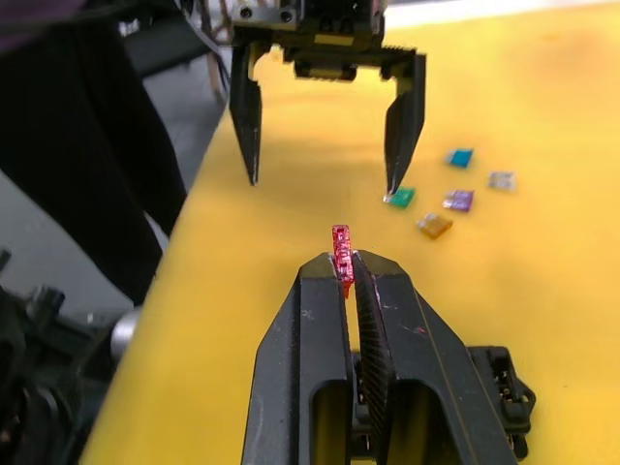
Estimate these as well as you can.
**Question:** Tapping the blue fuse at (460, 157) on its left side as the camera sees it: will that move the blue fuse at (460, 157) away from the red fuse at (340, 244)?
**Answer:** yes

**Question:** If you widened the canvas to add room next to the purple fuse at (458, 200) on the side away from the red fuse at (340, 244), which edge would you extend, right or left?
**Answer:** right

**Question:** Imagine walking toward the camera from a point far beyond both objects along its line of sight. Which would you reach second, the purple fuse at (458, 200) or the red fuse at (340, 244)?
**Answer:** the red fuse

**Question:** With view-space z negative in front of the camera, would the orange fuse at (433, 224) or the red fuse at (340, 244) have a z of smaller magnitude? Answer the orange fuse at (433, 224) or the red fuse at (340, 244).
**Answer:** the red fuse

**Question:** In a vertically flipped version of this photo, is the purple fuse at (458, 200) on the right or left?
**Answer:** right

